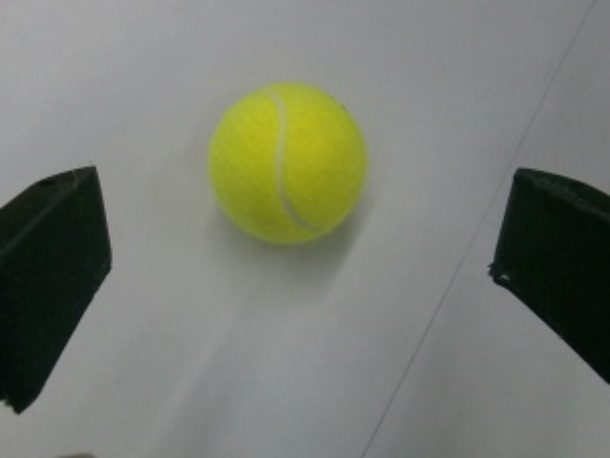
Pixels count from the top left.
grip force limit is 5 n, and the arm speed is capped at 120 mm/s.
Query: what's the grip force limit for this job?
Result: the grip force limit is 5 n.
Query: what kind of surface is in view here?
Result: a plain, pale grey-white surface
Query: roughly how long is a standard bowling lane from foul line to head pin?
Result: about 18 metres (60 feet)
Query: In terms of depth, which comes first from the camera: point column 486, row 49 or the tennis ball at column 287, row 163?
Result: The tennis ball at column 287, row 163.
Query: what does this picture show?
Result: a bright yellow-green ball with a pale curved seam sits between two dark gripper fingers.
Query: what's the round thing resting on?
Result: the ball is resting on the pale flat surface.
